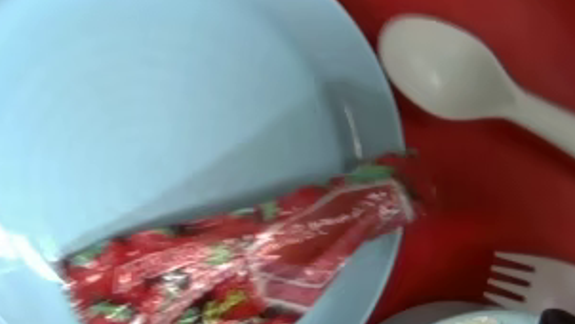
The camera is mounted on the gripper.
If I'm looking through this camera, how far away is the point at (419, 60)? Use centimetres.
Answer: ~23 centimetres
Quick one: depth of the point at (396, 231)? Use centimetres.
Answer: ~23 centimetres
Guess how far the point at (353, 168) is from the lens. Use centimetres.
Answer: ~24 centimetres
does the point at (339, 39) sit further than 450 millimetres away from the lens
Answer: no
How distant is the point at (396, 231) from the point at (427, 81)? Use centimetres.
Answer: ~6 centimetres
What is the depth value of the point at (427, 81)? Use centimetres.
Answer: ~23 centimetres
